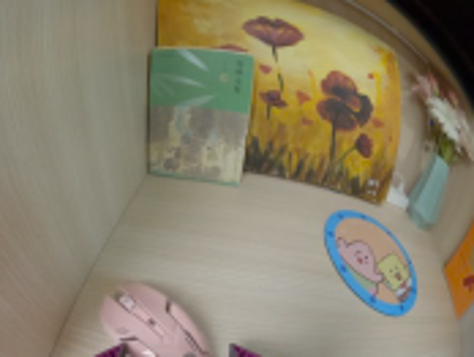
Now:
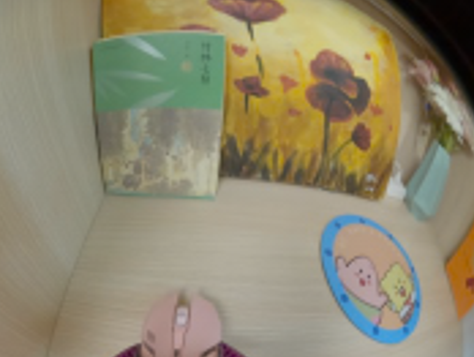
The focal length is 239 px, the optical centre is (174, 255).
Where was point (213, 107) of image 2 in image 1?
[242, 111]
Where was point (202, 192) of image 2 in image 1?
[229, 178]
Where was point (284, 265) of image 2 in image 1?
[292, 237]
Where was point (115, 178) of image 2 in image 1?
[158, 160]
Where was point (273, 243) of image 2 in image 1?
[284, 221]
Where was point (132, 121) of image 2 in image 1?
[177, 115]
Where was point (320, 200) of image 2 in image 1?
[327, 197]
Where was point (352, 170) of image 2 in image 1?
[356, 174]
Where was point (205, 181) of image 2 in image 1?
[232, 169]
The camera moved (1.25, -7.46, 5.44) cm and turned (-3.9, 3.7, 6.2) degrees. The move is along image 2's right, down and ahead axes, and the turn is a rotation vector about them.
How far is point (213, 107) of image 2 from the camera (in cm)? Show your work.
Match in image 1: (242, 111)
Lens distortion: too large to triangulate
Estimated depth ≈ 24.7 cm
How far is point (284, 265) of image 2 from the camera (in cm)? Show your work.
Match in image 1: (292, 237)
Lens distortion: too large to triangulate
Estimated depth ≈ 25.8 cm
